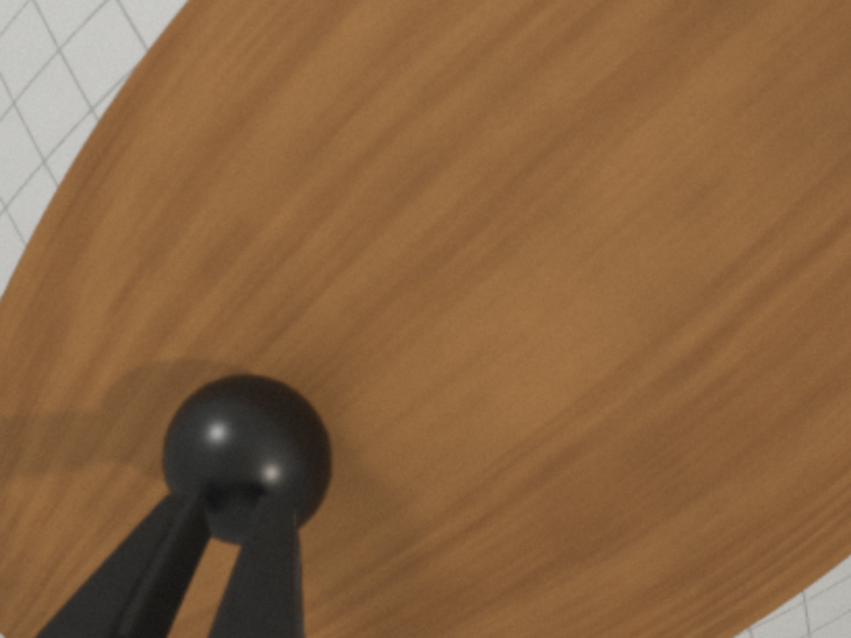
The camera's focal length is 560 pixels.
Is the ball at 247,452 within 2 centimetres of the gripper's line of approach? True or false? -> true
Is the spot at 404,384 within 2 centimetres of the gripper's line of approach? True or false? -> false
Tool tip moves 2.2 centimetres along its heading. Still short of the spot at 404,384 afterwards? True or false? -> true
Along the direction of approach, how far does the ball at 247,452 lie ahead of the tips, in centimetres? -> The ball at 247,452: 0.8 centimetres.
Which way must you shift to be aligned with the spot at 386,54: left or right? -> Right!
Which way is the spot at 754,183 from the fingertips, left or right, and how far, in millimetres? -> 111 millimetres right, roughly.
